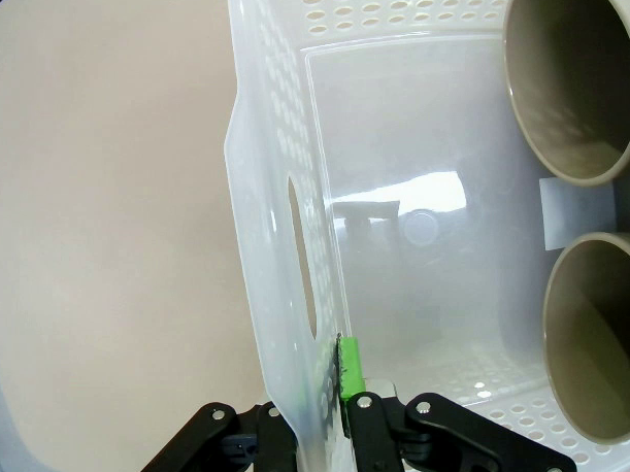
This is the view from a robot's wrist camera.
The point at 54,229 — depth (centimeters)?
25.7cm
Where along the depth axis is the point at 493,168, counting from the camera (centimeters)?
18.3cm
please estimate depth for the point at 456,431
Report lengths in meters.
0.081m
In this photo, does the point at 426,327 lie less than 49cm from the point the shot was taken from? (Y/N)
Y
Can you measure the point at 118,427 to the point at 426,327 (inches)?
10.4in
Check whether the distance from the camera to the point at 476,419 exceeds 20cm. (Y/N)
N
